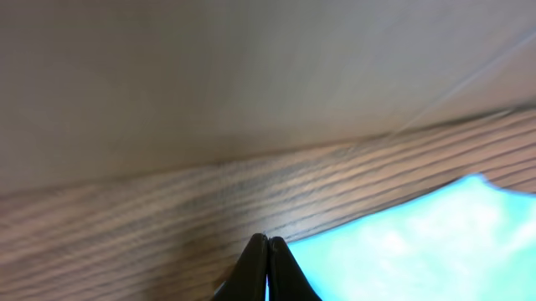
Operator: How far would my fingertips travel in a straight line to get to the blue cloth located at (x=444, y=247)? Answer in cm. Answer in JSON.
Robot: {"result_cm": 14}
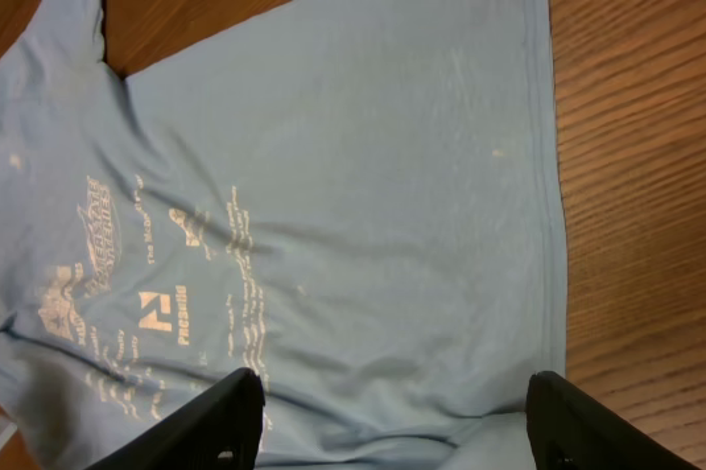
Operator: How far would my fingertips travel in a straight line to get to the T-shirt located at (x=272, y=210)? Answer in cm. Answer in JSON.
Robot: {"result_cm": 28}
